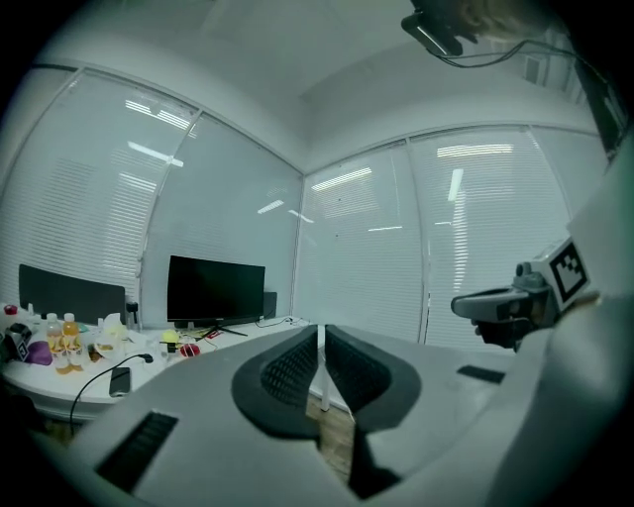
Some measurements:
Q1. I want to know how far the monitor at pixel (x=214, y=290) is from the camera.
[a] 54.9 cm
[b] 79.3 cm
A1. [b] 79.3 cm

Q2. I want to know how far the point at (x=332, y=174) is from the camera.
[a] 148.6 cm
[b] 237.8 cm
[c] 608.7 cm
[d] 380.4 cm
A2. [a] 148.6 cm

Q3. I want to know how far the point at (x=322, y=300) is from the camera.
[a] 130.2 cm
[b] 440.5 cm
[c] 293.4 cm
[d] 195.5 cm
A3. [a] 130.2 cm

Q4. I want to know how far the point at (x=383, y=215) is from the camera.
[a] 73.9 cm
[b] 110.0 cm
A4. [b] 110.0 cm

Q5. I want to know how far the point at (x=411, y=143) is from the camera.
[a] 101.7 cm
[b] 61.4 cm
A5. [a] 101.7 cm

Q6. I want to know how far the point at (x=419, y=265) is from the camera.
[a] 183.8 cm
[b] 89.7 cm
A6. [b] 89.7 cm

